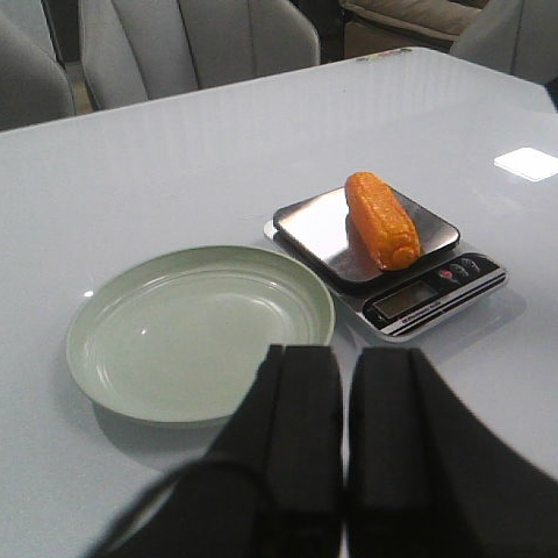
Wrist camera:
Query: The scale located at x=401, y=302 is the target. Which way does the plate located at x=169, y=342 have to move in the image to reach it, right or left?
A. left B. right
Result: B.
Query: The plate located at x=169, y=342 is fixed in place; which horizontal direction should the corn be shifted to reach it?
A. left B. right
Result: A.
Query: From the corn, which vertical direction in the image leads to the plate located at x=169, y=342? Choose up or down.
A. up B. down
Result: B.
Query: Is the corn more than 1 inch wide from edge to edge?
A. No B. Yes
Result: B.
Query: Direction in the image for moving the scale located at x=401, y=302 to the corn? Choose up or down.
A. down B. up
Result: B.
